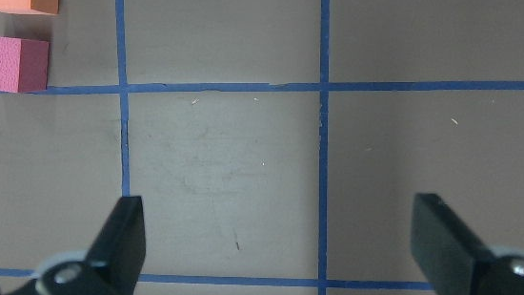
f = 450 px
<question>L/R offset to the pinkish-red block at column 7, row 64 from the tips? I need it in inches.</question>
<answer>Left by 11.0 in</answer>
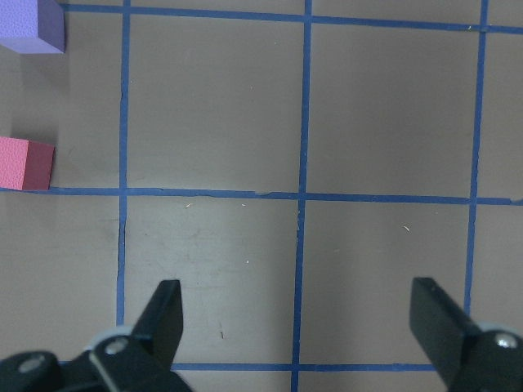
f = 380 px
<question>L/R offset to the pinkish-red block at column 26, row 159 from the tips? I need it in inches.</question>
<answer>Left by 11.9 in</answer>
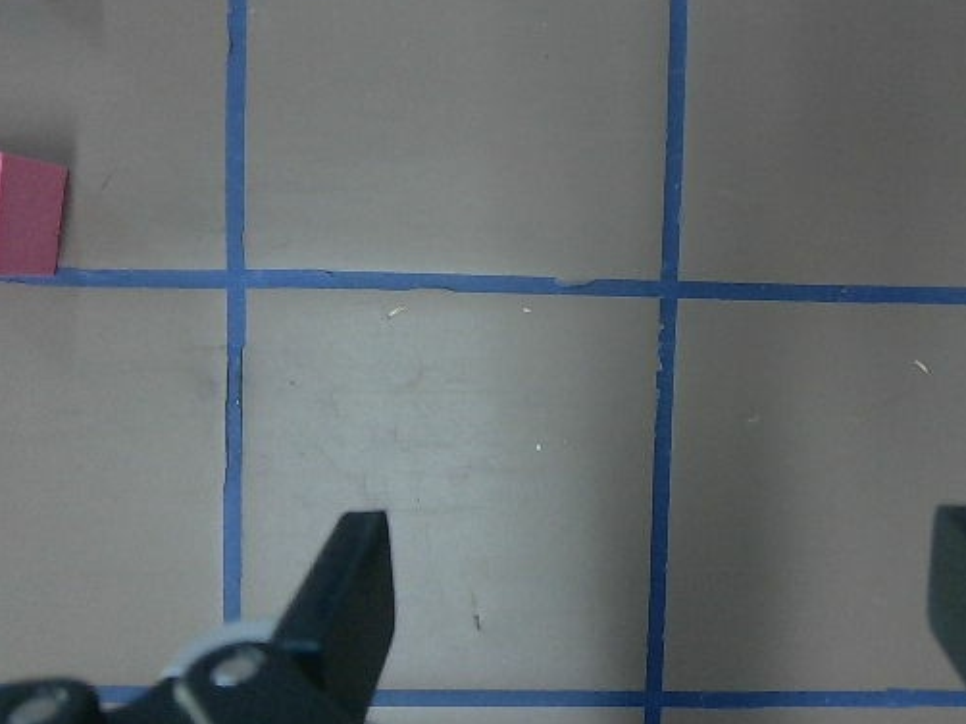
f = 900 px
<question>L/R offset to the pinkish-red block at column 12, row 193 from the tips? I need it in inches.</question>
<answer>Left by 12.0 in</answer>
